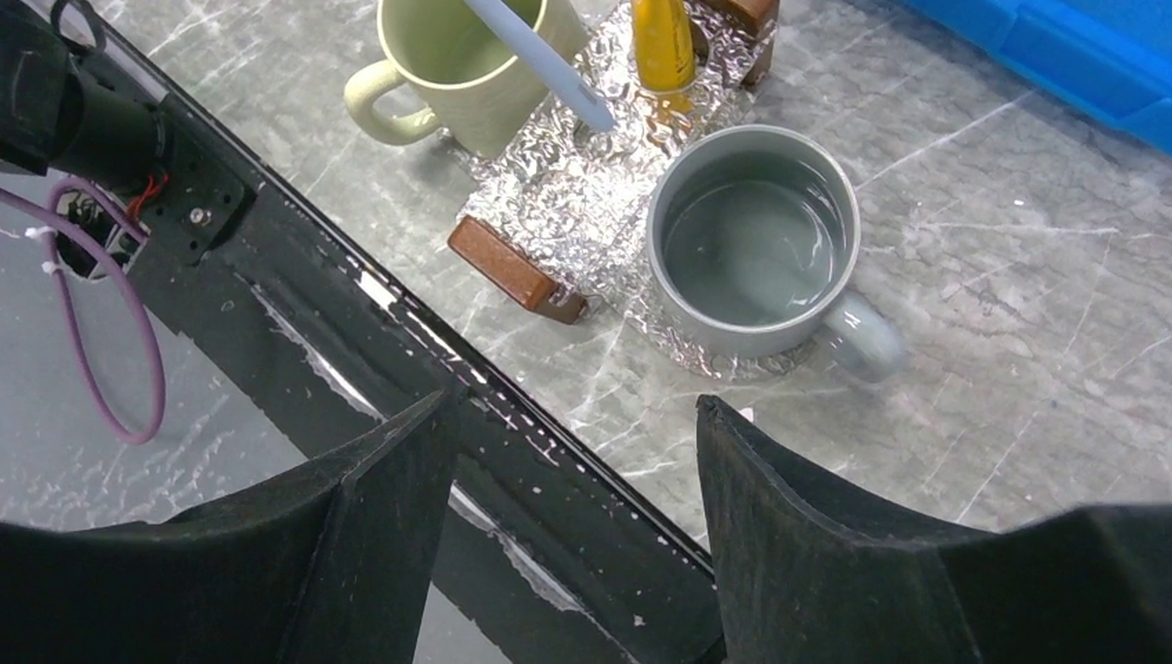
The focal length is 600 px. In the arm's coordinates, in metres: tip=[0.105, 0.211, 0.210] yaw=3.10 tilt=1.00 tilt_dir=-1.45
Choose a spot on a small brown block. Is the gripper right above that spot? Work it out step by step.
Small brown block: at (474, 241)
Going straight down, the gripper lands at: (674, 398)
Error right in the image ≈ -0.086 m
Error up in the image ≈ 0.076 m
Image right, in the arm's axes = (cos(yaw), sin(yaw)) = (cos(3.10), sin(3.10)) = (-0.999, 0.042)
Image up, in the arm's axes = (-sin(yaw), cos(yaw)) = (-0.042, -0.999)
Move = error right × image right + error up × image up = -0.086 × (-0.999, 0.042) + 0.076 × (-0.042, -0.999) = (0.083, -0.080) m
Target = tip + move = (0.105, 0.211) + (0.083, -0.080) = (0.188, 0.131) m
Length of the move = √(0.083² + (-0.080)²) = 0.115 m
Lined up (within 0.02 m)? 0.115 ≥ 0.02, so no
